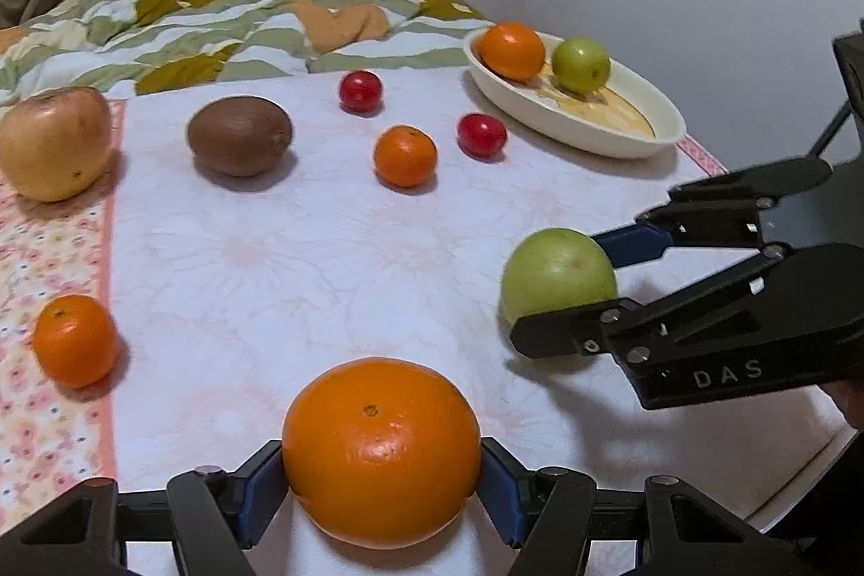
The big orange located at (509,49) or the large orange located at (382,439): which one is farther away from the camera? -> The big orange.
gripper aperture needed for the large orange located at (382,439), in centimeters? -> 5.4 centimeters.
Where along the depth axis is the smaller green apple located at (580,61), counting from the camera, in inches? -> 14.3 inches.
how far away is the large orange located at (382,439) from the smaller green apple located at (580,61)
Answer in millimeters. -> 393 millimeters.
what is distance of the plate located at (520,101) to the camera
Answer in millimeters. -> 313 millimeters.
